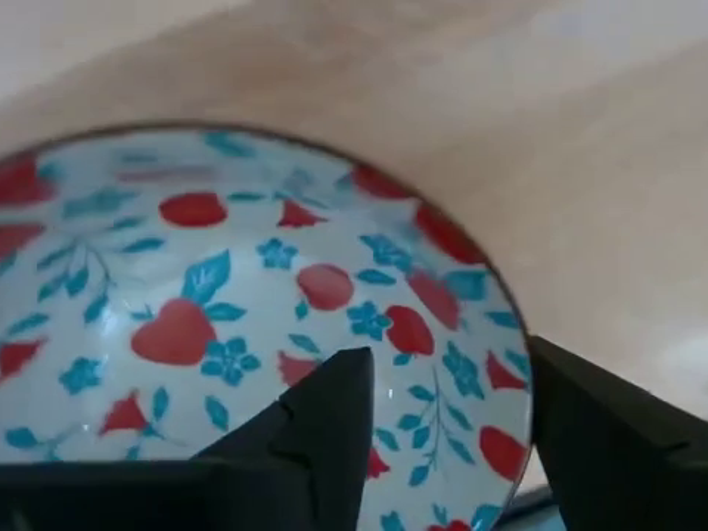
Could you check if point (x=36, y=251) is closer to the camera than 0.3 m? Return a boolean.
True
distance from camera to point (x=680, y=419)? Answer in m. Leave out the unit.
0.062
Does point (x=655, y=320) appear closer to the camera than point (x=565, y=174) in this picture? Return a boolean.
False
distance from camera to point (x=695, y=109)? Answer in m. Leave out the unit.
0.122
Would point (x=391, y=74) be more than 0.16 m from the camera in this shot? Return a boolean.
False
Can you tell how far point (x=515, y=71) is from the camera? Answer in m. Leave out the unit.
0.118
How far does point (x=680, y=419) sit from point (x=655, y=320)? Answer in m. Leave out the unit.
0.105
